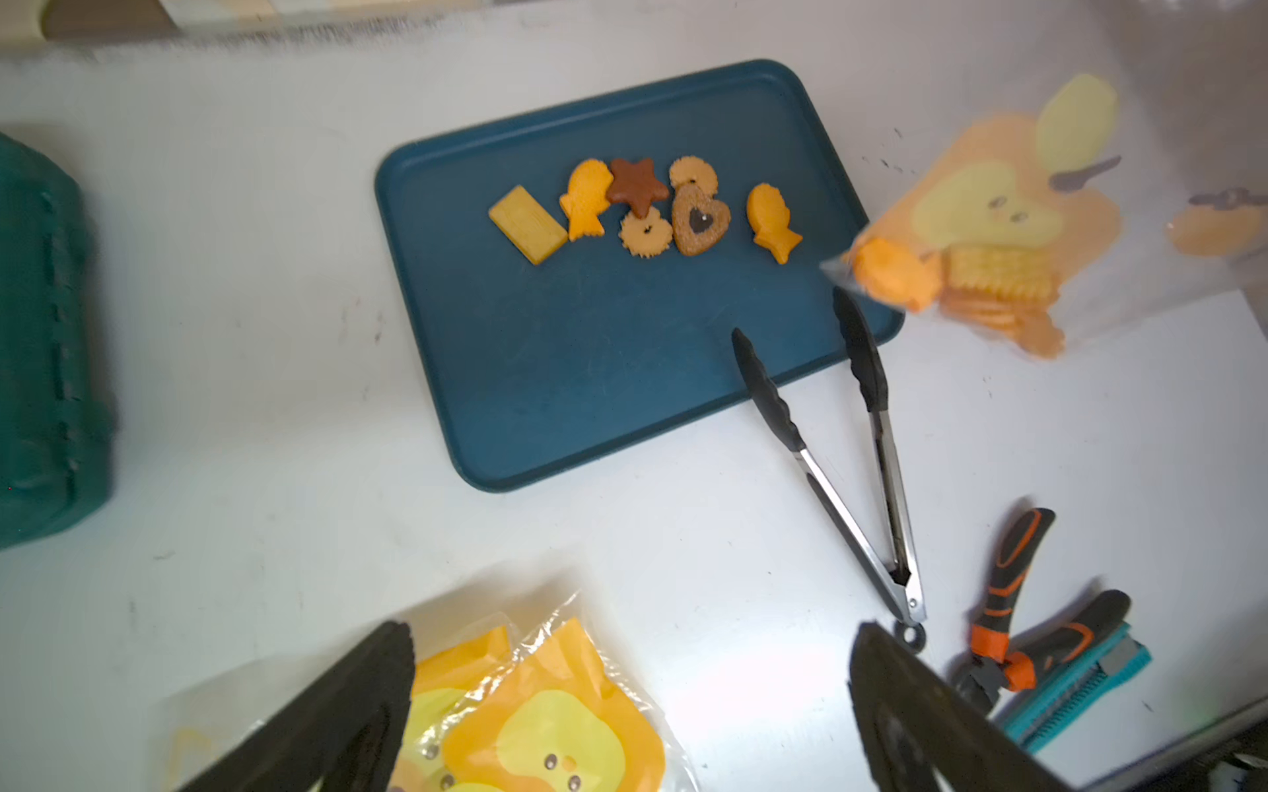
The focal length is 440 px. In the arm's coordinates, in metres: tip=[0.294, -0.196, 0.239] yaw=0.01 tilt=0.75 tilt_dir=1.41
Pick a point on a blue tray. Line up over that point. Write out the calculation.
Blue tray: at (578, 356)
Where the gripper would land: (583, 560)
Error right in the image: about -0.009 m
Error up in the image: about 0.137 m
Image right, in the arm's axes = (cos(yaw), sin(yaw)) = (cos(0.01), sin(0.01)) = (1.000, 0.010)
Image up, in the arm's axes = (-sin(yaw), cos(yaw)) = (-0.010, 1.000)
Move = error right * image right + error up * image up = -0.009 * (1.000, 0.010) + 0.137 * (-0.010, 1.000) = (-0.010, 0.137) m
Target = tip + move = (0.294, -0.196) + (-0.010, 0.137) = (0.284, -0.059) m
Length of the move = sqrt((-0.010)^2 + 0.137^2) = 0.137 m
Lined up already (within 0.02 m)? 0.137 >= 0.02, so no
